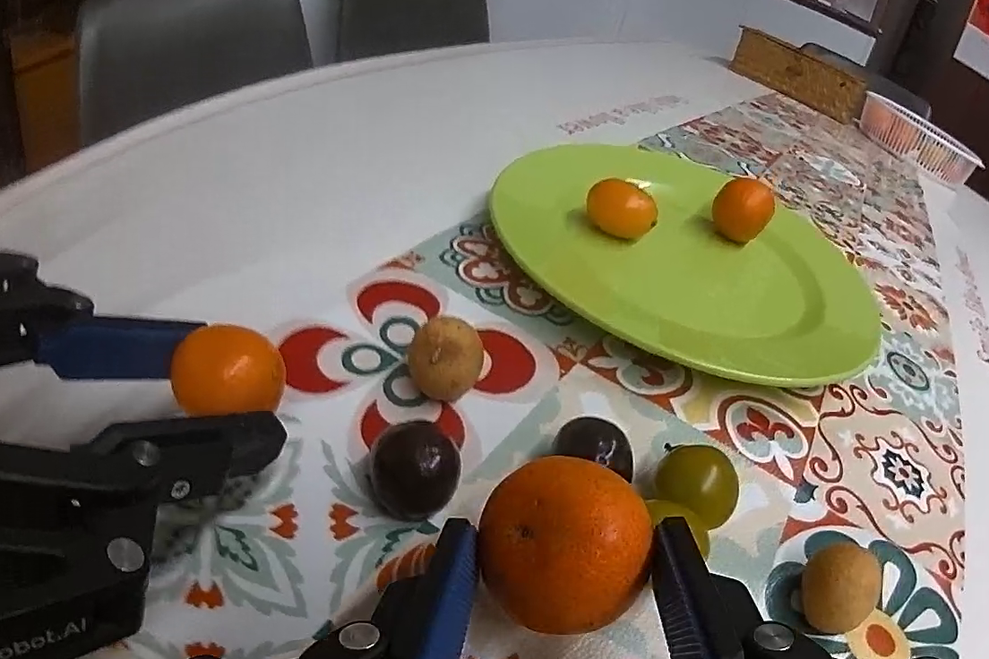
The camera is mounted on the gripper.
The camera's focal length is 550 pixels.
Query: Perspective aside, which is smaller, the dark purple fruit at 415,467 or the orange at 564,532?
Result: The dark purple fruit
Query: As the frame is displayed, does the green plate at 778,310 sit down or up from the dark purple fruit at 415,467?
Result: Up
Query: Direction check: does moving the green plate at 778,310 to the dark purple fruit at 415,467 mean going left or right in the image?
Result: Left
Query: The dark purple fruit at 415,467: which way does the green fruit at 693,475 have to move to get there, right or left?
Result: Left
Query: To reach where the green plate at 778,310 sits, must the green fruit at 693,475 move closer to the camera or farther from the camera?
Result: Farther
Query: To end up at the green plate at 778,310, should the orange at 564,532 be nudged left or right?
Result: Right
Query: So to get the orange at 564,532 to the green fruit at 693,475, are we moving it closer to the camera or farther from the camera?
Result: Farther
